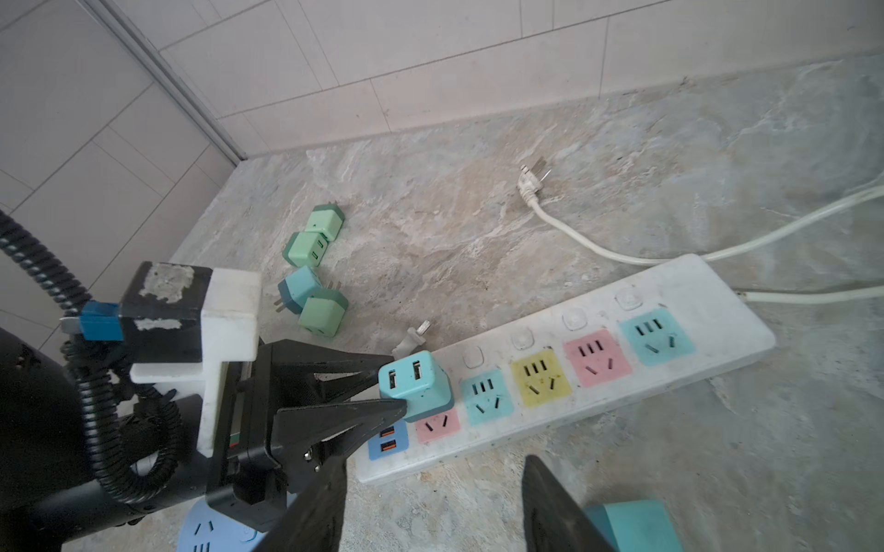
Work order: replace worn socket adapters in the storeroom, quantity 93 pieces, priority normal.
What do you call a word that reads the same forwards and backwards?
a palindrome
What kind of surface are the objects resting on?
They are resting on a grey, marble-patterned surface.
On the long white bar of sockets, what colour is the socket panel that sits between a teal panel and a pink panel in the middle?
Yellow
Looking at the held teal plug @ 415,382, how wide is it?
41 millimetres
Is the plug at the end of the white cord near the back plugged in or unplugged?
unplugged
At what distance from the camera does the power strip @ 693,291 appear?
229 millimetres
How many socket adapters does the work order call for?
93 pieces
